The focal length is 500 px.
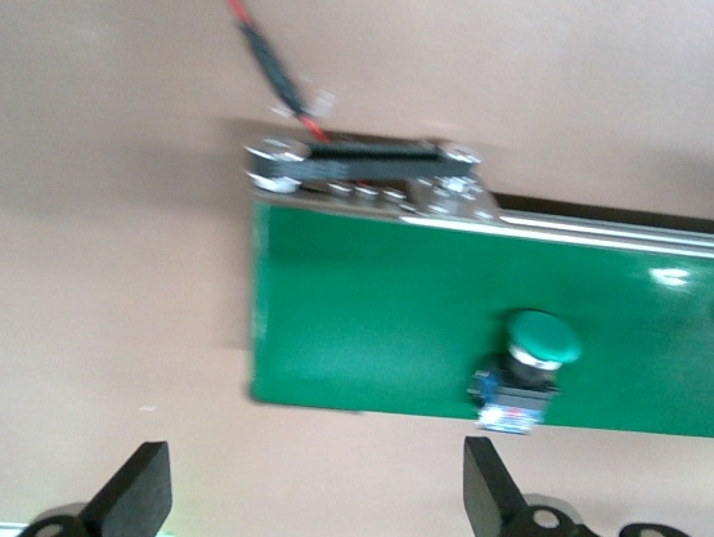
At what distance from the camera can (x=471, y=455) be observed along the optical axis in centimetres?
14.0

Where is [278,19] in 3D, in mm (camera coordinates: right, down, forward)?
(-42, -134, 266)

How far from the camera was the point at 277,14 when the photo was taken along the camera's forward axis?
26.4cm

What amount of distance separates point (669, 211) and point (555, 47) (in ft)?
0.479

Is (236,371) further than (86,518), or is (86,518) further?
(236,371)

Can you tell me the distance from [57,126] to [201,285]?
0.451 ft

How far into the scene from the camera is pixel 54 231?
33.7cm

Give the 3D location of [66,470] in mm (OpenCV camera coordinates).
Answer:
(-288, 200, 489)

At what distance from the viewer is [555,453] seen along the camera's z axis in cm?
49.0

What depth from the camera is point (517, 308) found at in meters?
0.293

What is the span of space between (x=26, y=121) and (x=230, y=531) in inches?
18.54

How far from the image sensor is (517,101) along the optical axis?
293mm

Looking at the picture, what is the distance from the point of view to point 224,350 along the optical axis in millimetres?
403

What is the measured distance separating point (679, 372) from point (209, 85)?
0.344 metres

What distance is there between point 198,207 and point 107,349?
15.9cm

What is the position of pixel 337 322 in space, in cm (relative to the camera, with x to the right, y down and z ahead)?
(-1.2, 3.2, 29.7)

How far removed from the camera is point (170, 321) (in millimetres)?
384

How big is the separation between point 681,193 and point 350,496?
412 millimetres

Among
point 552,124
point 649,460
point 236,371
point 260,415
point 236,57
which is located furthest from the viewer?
point 649,460

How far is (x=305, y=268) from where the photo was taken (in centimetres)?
27.5

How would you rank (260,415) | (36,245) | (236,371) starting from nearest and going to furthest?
(36,245)
(236,371)
(260,415)

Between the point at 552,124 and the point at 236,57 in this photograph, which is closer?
the point at 236,57

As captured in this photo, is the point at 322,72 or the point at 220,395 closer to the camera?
the point at 322,72
